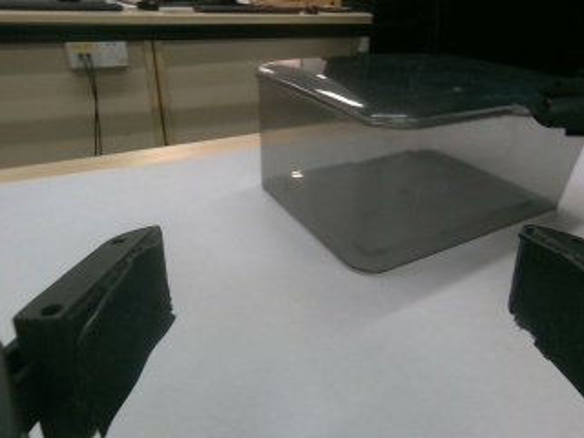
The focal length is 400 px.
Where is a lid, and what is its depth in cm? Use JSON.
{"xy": [422, 90], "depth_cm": 25.3}
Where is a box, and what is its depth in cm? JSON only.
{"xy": [415, 161], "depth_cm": 22.1}
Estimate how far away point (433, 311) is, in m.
0.23
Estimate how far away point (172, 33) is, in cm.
102.3
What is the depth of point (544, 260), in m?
0.08
